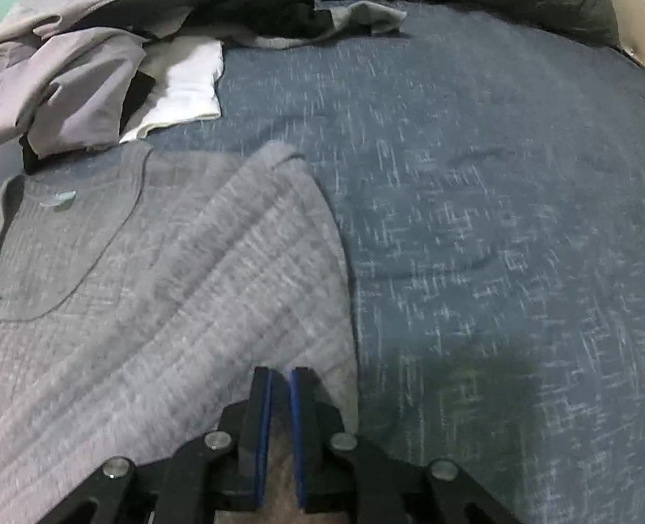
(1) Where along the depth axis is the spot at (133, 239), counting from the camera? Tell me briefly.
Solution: Depth: 14.8 centimetres.
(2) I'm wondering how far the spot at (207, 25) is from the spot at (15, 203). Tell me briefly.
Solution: It comes to 26.6 centimetres.
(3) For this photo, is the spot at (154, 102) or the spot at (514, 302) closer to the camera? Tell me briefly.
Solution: Closer: the spot at (514, 302)
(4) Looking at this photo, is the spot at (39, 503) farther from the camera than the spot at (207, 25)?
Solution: nope
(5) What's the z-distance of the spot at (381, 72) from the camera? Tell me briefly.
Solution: About 24.6 centimetres from the camera.
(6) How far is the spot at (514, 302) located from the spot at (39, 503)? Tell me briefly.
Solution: I'd say 23.9 centimetres.
